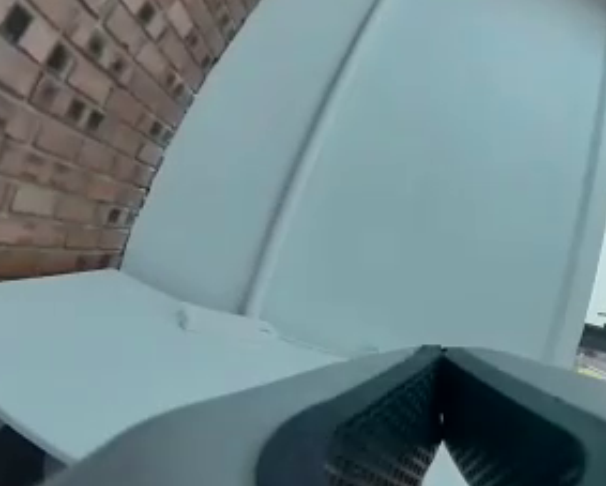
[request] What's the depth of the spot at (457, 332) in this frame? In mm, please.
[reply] 853 millimeters
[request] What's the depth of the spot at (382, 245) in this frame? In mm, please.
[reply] 881 millimeters
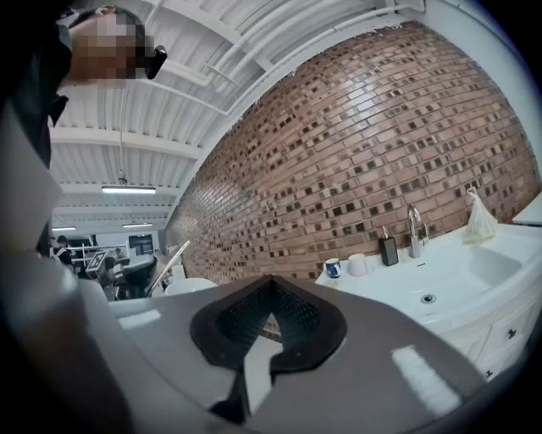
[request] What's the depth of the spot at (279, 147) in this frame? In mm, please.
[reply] 947 millimeters
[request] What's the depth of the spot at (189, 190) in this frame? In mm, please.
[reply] 2323 millimeters
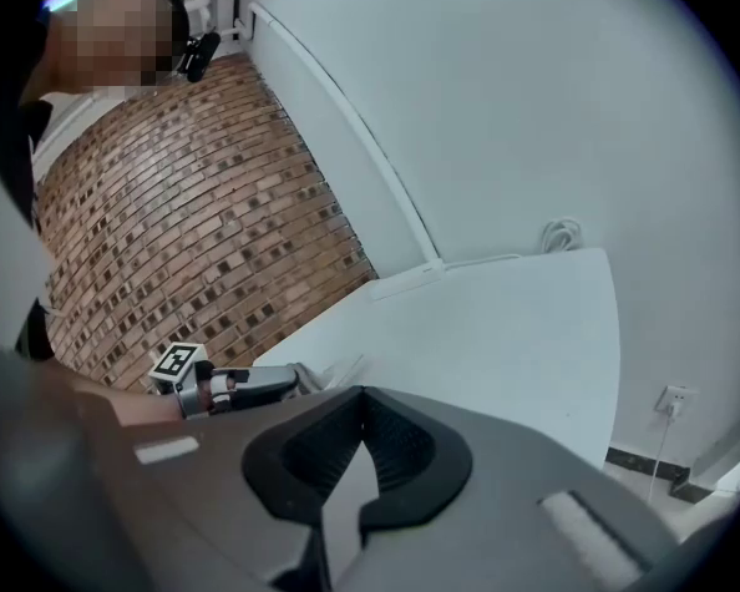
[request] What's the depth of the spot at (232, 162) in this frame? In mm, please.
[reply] 606 millimeters
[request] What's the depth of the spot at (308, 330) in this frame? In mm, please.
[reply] 647 millimeters
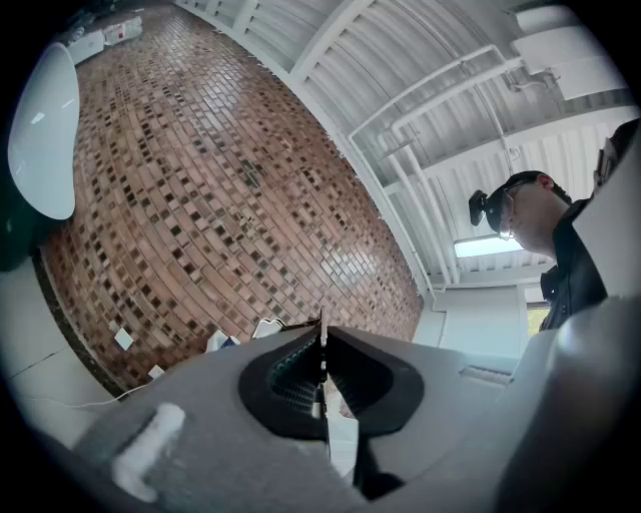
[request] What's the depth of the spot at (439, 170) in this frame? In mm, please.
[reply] 1125 millimeters
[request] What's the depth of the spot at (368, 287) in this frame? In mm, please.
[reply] 1280 millimeters
